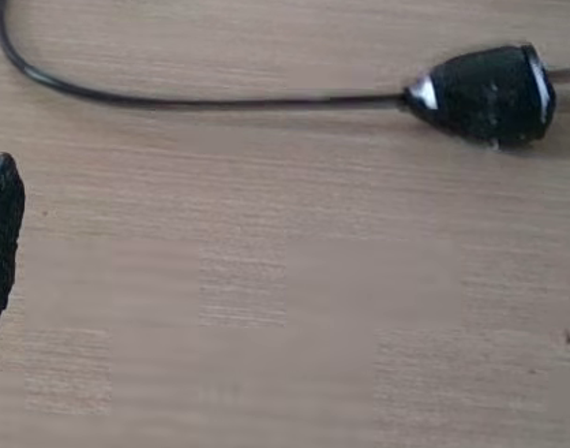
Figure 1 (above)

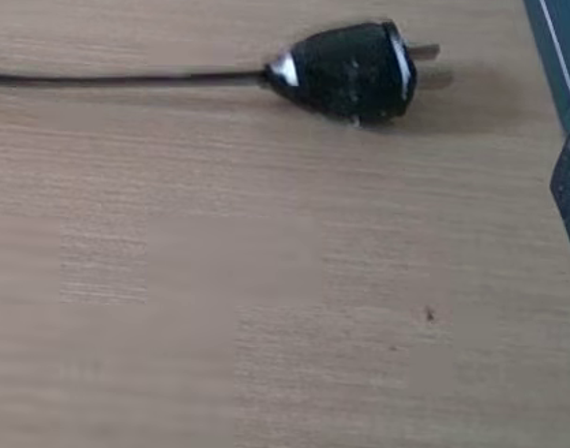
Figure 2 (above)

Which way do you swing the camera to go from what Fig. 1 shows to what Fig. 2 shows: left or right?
right
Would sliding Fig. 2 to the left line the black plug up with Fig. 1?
no
